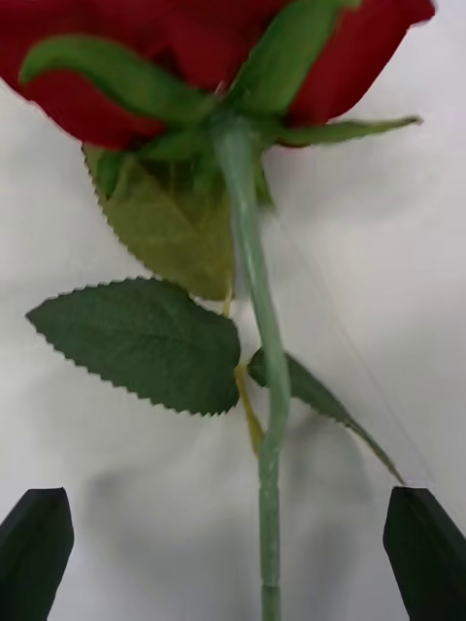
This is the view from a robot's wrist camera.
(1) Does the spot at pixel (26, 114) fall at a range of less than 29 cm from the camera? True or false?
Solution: true
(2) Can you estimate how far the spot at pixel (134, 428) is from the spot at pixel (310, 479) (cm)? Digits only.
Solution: 6.0
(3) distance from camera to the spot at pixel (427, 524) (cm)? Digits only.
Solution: 8.4
